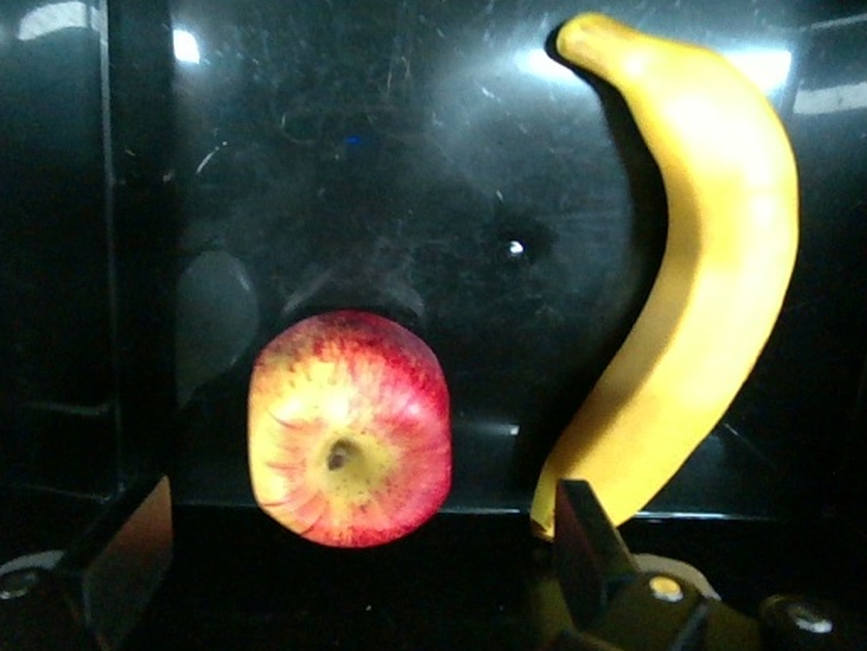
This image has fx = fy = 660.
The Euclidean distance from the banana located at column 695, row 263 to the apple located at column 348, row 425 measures 13 centimetres.
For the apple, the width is 6 centimetres.
